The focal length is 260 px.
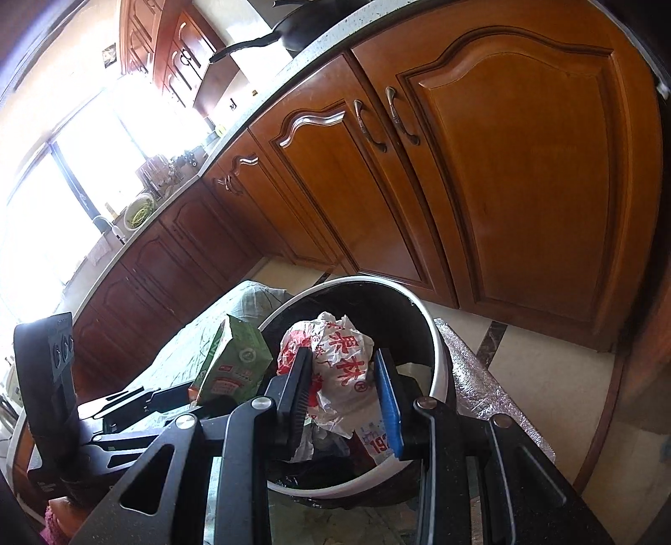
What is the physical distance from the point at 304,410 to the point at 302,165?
0.68 m

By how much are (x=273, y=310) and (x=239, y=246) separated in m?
1.31

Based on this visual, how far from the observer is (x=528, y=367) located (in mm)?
499

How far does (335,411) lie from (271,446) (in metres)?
0.06

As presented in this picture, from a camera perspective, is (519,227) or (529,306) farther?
(529,306)

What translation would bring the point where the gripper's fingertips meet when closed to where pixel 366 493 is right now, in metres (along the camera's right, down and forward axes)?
(0.017, 0.107, 0.009)

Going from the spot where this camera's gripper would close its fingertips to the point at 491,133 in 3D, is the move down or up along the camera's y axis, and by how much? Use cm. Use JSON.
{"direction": "up", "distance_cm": 26.1}

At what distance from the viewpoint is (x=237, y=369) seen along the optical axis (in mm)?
149

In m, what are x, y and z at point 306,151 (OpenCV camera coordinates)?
(-0.085, -0.341, 0.579)

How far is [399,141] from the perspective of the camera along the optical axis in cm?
40.3

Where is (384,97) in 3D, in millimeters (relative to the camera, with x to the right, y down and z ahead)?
(73, -316, 340)

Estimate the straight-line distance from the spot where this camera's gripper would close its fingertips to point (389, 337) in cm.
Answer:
15.0

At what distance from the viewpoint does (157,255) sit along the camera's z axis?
1.26 meters

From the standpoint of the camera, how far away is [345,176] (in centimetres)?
57.2

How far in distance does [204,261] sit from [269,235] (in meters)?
0.52

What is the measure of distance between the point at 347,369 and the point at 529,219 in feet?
1.35

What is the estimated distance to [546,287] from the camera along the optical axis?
1.328 ft

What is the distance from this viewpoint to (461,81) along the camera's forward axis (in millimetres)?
241

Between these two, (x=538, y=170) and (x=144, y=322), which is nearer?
(x=538, y=170)

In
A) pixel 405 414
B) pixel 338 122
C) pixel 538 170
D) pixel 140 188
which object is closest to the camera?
pixel 405 414

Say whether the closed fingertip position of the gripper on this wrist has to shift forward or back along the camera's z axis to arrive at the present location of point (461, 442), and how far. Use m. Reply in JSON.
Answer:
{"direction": "back", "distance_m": 0.071}

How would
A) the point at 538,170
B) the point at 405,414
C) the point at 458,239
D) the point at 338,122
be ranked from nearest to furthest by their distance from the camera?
the point at 405,414 → the point at 538,170 → the point at 338,122 → the point at 458,239

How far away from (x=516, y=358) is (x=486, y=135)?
1.739 feet

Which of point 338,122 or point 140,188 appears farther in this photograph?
point 140,188

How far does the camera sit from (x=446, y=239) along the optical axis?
1.710 feet

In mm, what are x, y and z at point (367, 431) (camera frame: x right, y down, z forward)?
(25, 136, 218)

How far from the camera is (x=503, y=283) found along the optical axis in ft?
1.62
